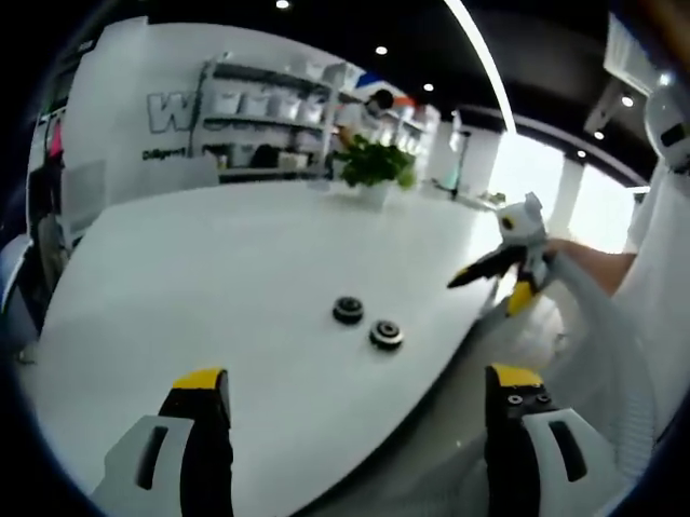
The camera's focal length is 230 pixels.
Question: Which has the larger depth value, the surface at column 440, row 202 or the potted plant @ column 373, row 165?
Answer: the surface at column 440, row 202

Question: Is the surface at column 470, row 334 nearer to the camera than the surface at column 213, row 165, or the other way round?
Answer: the surface at column 470, row 334

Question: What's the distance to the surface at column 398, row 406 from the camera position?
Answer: 0.196 m

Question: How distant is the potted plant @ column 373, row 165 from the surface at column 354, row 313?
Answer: 0.743 m

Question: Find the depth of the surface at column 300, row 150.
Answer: 2.854 m

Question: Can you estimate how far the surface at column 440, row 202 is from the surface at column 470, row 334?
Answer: 1.443 m

